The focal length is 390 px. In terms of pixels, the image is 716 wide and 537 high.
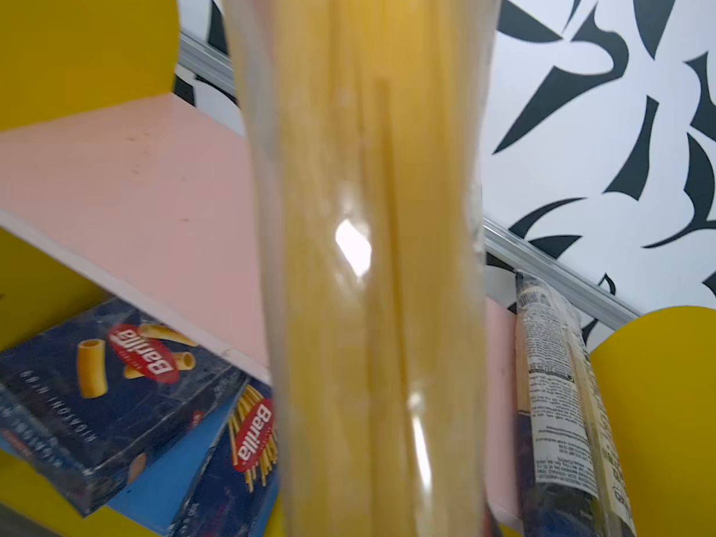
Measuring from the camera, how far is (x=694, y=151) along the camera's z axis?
41.4cm

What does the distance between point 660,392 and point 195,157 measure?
419 mm

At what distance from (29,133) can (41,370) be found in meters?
0.206

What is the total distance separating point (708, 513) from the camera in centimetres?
22.1

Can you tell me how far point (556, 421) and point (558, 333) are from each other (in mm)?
98

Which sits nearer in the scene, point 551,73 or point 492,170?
point 551,73

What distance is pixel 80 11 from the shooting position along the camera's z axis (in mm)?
263

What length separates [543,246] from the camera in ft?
1.723

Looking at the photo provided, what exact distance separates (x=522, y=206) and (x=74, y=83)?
18.76 inches

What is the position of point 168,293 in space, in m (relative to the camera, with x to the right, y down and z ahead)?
(-0.108, 0.013, 0.236)

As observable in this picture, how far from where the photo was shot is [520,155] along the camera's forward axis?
18.59 inches

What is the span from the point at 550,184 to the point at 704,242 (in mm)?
211

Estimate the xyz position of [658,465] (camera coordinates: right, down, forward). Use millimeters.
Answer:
(218, 133, 265)

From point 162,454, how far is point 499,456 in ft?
1.060

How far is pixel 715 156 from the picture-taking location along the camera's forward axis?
1.345 feet

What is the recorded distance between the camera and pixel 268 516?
0.416m

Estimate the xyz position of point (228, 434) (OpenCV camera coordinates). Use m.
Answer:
(-0.132, 0.161, 0.426)

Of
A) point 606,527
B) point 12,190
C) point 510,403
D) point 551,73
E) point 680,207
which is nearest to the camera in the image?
point 606,527

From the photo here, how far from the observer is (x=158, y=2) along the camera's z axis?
0.314 metres

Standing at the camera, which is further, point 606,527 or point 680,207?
point 680,207

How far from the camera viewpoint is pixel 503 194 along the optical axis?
504 mm

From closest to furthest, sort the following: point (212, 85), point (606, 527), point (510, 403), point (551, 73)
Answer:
point (606, 527), point (510, 403), point (551, 73), point (212, 85)

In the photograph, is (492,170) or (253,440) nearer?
(253,440)
